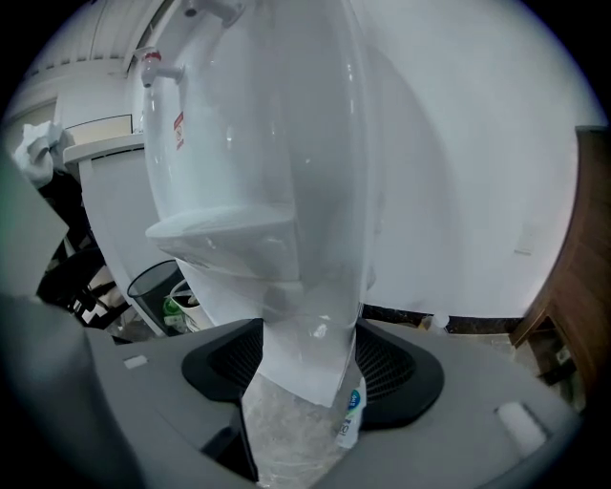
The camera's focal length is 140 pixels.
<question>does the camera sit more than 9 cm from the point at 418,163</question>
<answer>Yep.</answer>
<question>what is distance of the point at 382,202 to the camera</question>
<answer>The camera is 27.2 cm from the point at 382,202.</answer>
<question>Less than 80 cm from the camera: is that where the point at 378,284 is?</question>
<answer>Yep.</answer>
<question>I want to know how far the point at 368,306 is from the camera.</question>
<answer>I'd estimate 41.6 cm.</answer>
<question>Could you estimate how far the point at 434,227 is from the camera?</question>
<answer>I'd estimate 24.6 cm.</answer>
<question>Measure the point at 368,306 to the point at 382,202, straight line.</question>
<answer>About 31.6 cm, straight-line.</answer>
